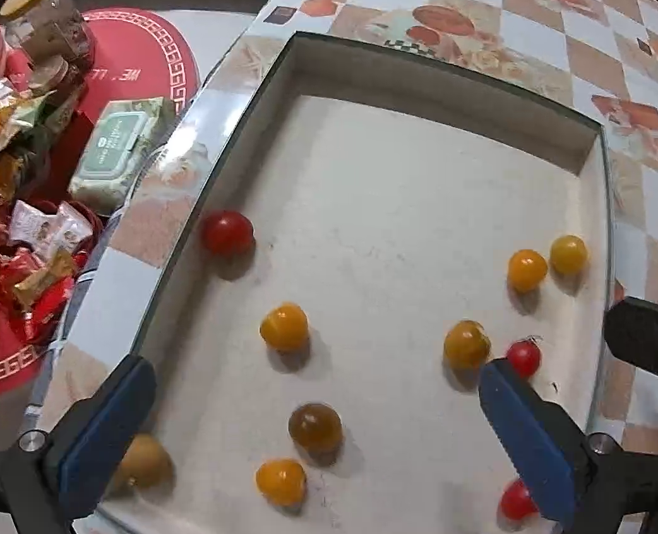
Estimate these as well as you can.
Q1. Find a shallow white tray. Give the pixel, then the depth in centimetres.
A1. x=438, y=81, 22 centimetres

